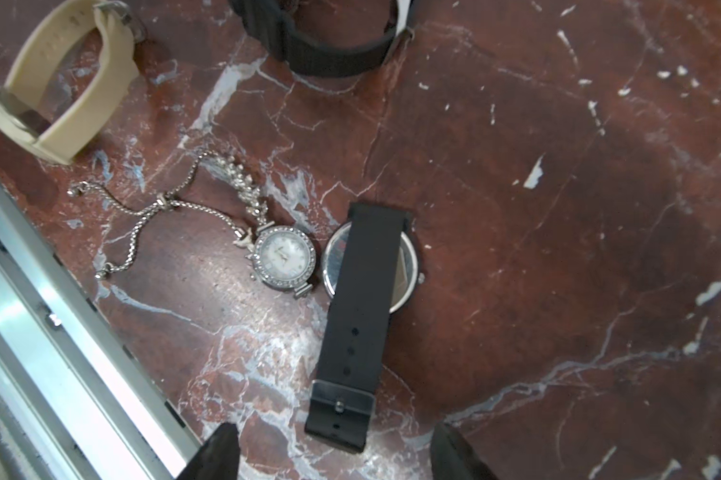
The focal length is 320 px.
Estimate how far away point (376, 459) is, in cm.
13.6
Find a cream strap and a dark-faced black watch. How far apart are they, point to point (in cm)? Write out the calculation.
Cream strap: at (73, 125), depth ≈ 13.7 cm
Dark-faced black watch: at (306, 59), depth ≈ 12.6 cm
Gap in the image plane ≈ 10.2 cm
Depth gap = 13.7 - 12.6 = 1.1 cm
Distance = √(gap in the image plane² + depth gap²) = √(10.2² + 1.1²) = 10.3 cm
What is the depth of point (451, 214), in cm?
13.5
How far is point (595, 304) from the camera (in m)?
0.125
